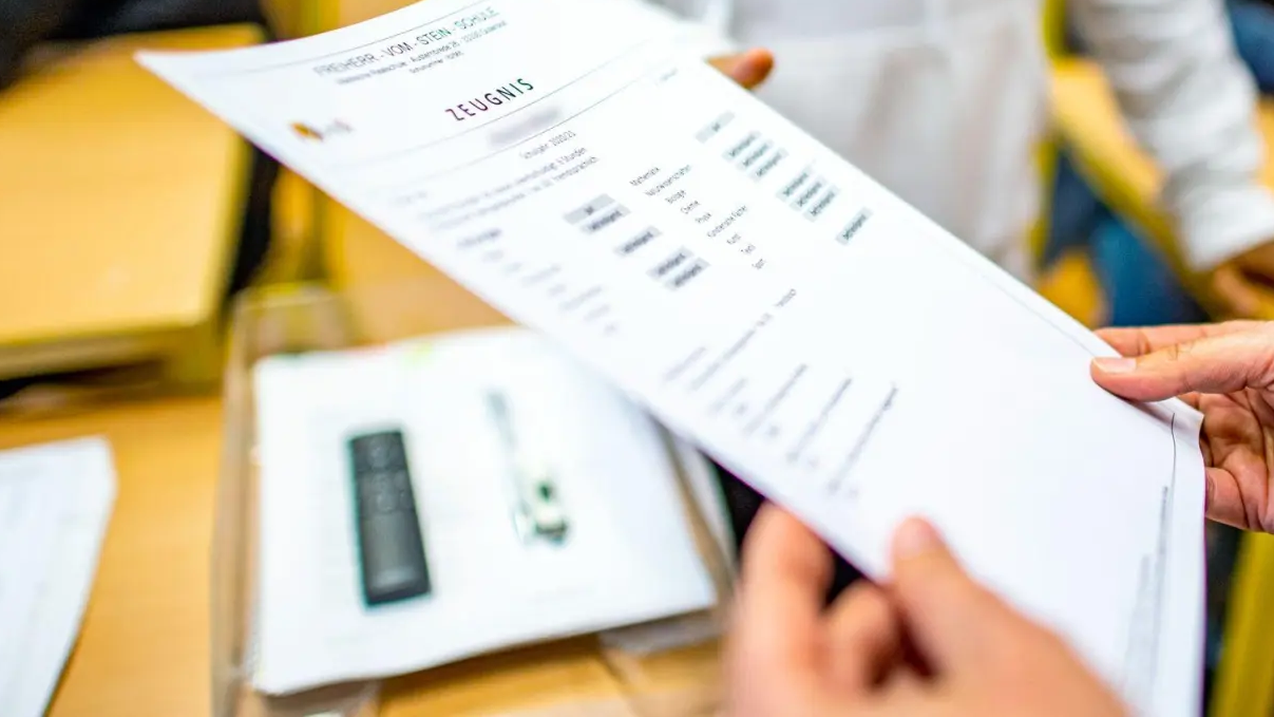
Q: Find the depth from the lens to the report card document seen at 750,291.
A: The report card document seen at 750,291 sits about 258 millimetres away.
